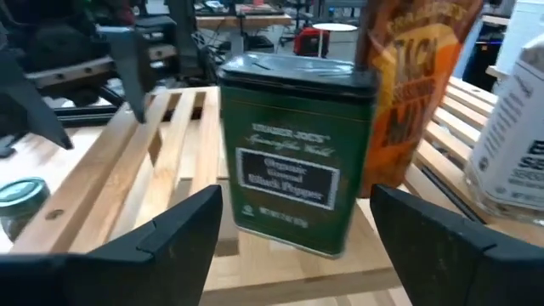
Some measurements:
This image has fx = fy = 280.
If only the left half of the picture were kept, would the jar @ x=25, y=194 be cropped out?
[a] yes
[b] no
b
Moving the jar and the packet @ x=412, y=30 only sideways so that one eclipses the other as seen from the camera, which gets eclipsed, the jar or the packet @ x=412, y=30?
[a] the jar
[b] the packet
a
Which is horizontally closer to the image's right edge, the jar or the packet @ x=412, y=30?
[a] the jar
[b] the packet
b
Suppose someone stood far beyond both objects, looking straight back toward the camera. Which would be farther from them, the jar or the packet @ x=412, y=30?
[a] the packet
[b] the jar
a
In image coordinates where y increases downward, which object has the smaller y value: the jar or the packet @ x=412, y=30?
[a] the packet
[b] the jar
a
